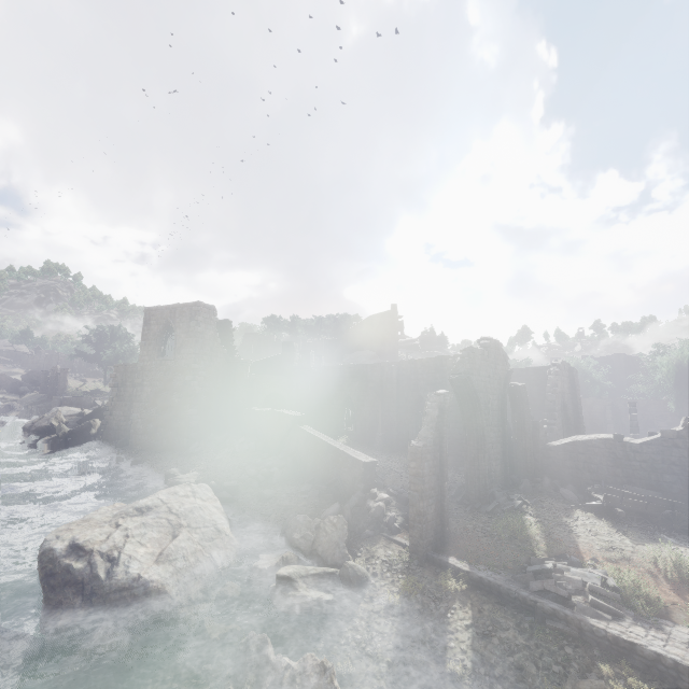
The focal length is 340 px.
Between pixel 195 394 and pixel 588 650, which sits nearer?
pixel 588 650

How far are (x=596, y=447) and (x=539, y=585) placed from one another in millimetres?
11023

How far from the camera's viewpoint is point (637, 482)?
1652 centimetres

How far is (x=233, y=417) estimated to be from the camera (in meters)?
28.5

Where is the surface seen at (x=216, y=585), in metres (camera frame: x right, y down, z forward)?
(-4.44, 8.37, 11.98)

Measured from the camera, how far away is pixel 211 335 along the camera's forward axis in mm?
27828

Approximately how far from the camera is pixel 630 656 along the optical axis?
761 cm

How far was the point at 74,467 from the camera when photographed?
905 inches

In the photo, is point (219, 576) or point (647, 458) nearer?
point (219, 576)

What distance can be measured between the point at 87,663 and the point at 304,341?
2607 inches

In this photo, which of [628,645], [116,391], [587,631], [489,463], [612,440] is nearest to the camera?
[628,645]

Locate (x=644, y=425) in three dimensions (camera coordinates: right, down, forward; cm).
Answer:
(3345, 907, 3844)

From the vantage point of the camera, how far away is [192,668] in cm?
923

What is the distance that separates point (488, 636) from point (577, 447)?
13.2 metres

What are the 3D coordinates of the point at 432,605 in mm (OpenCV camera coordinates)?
(2527, 7519, 9922)

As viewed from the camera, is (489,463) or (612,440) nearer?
(489,463)

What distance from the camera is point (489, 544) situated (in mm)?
12250

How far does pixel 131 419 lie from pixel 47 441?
7.72 metres

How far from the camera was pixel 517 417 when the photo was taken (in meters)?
19.6

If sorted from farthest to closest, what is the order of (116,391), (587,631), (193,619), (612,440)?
(116,391), (612,440), (193,619), (587,631)

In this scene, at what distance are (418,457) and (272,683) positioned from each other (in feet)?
23.7

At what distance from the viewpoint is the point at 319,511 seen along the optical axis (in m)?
15.6

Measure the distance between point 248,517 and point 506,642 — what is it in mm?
11069
